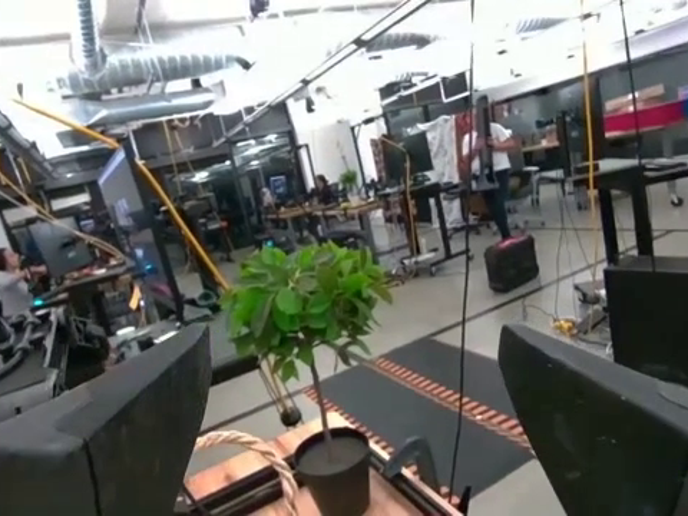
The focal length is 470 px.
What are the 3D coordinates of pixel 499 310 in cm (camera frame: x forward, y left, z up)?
(379.6, -125.1, -42.3)

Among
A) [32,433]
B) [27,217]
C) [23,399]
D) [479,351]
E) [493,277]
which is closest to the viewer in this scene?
[32,433]

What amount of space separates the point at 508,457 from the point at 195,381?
225.3 cm

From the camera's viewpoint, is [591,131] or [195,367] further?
[591,131]

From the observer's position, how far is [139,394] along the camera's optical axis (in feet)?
0.223

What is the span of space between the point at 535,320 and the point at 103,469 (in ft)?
11.998

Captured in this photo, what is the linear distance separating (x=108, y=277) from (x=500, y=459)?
284.0cm

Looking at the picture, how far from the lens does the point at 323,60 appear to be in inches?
216.44

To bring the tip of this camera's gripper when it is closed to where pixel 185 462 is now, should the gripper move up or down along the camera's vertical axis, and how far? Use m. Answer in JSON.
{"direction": "down", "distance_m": 0.020}

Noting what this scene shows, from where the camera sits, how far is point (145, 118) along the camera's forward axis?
5256 millimetres

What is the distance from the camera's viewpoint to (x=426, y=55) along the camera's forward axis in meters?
5.727

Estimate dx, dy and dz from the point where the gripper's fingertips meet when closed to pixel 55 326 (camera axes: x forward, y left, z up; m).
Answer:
(0.324, 0.287, -0.047)

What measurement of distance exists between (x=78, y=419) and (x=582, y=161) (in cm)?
326.4

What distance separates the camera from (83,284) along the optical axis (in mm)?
3276

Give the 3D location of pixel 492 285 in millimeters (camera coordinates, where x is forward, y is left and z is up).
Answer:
(4259, -1338, -254)

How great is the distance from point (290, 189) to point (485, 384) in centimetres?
371.9

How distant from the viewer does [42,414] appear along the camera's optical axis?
0.196ft

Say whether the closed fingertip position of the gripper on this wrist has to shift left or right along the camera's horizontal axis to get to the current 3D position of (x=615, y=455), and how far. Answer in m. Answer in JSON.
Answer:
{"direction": "right", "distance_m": 0.038}

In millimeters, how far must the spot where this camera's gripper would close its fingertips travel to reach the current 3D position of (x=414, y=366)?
3107

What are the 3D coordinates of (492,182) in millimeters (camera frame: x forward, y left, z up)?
(4847, -1521, 775)

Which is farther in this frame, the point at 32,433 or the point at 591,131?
the point at 591,131

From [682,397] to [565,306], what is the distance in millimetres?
3863

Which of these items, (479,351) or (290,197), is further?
(290,197)

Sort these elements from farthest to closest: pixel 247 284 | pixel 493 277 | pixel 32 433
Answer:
pixel 493 277, pixel 247 284, pixel 32 433

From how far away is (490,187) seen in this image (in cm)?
485.6

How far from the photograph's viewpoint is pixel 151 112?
524.5 cm

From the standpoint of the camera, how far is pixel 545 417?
0.300 ft
